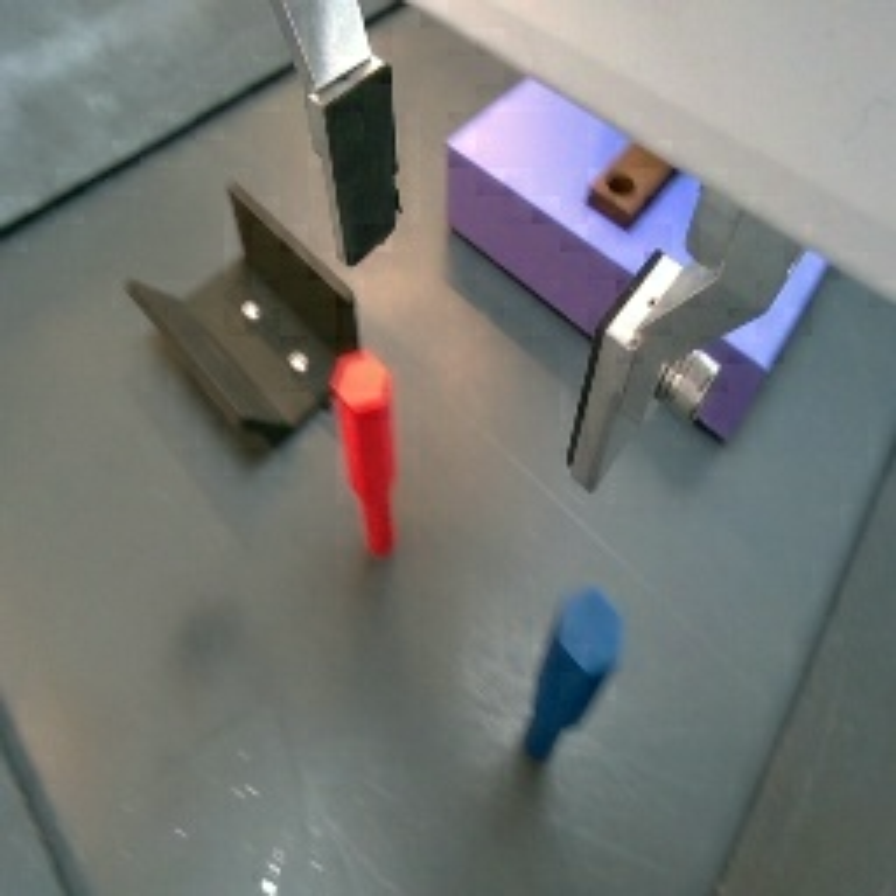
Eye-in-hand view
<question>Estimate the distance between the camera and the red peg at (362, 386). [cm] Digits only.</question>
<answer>21.9</answer>
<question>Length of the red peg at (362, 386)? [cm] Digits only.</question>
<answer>9.6</answer>
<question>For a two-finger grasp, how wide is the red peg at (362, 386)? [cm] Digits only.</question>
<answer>2.1</answer>
